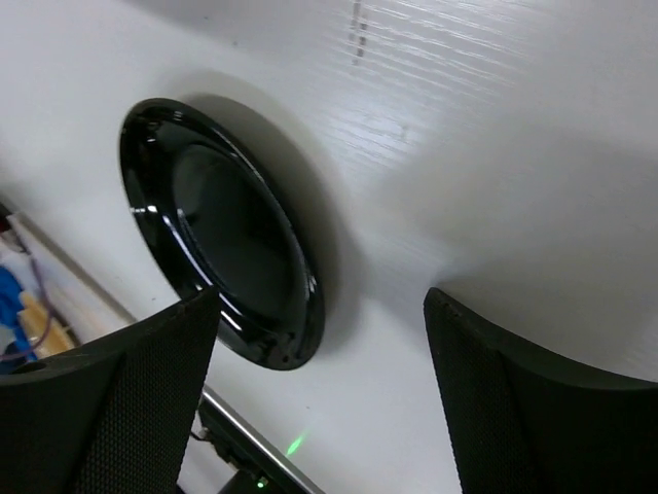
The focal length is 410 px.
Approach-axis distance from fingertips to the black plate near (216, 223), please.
6.0 cm
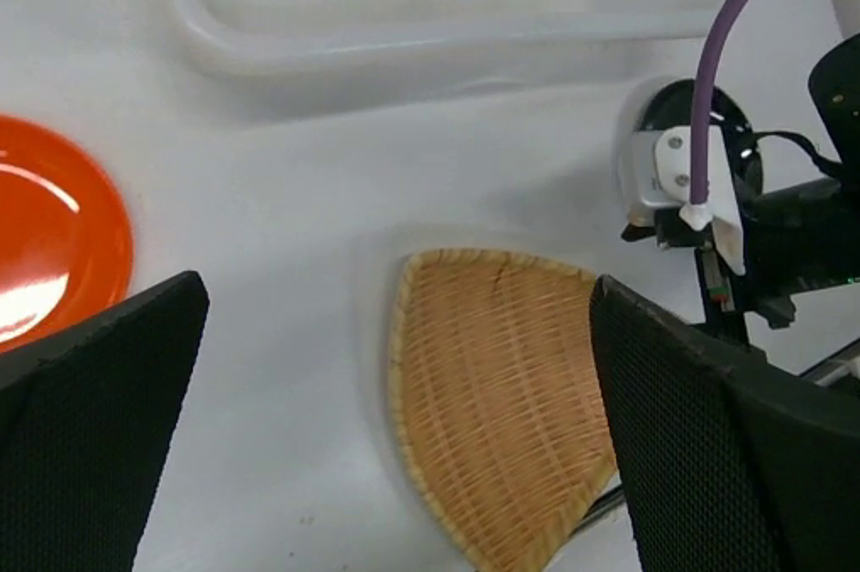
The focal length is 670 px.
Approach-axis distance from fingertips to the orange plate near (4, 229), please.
13.5 cm
